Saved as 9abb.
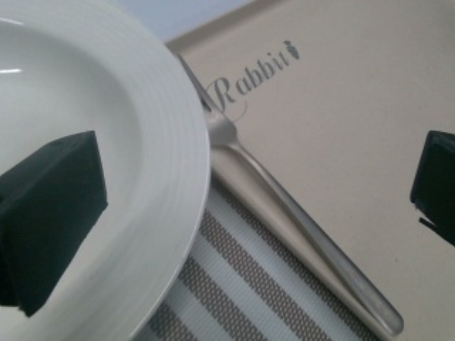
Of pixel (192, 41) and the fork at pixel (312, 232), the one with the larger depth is pixel (192, 41).
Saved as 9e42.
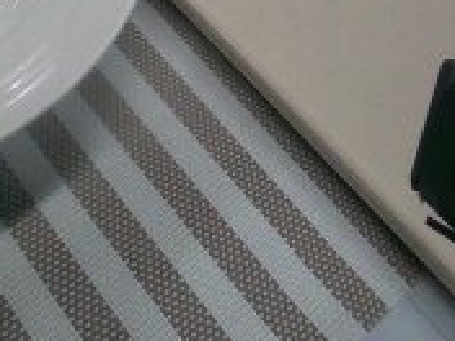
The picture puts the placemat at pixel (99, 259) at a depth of 162 mm.
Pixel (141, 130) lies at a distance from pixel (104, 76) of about 24 mm.
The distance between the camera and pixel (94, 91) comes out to 184 mm.
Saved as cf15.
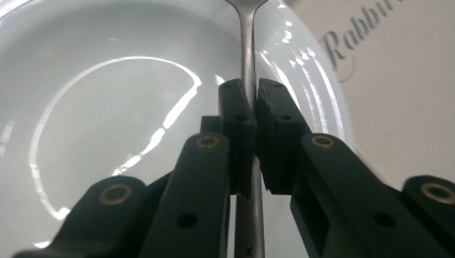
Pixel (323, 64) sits 142 mm from the camera.
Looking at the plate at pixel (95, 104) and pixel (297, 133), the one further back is the plate at pixel (95, 104).
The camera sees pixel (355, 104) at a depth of 177 mm.
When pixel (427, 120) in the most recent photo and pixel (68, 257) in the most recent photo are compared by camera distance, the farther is pixel (427, 120) in the most recent photo.
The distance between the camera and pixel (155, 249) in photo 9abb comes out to 119 mm.
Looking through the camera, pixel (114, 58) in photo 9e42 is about 192 mm away.
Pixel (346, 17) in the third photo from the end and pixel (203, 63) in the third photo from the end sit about 141 mm from each other.
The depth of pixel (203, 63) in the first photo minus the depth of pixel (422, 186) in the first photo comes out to 133 mm.
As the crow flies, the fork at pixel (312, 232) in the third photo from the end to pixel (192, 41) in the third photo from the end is 152 mm.
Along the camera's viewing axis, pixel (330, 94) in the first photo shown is 222 mm out.
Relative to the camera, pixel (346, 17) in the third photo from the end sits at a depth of 261 mm.
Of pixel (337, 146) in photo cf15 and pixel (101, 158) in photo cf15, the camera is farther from pixel (101, 158) in photo cf15.
